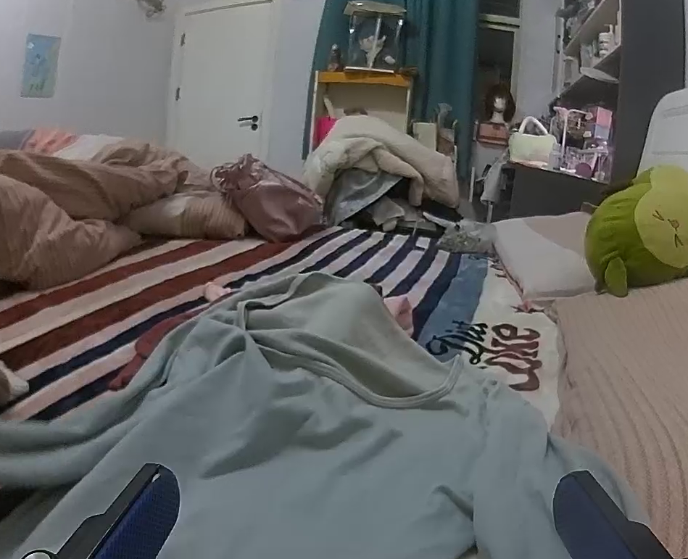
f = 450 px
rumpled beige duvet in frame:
True
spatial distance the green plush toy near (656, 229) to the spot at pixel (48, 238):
1077 millimetres
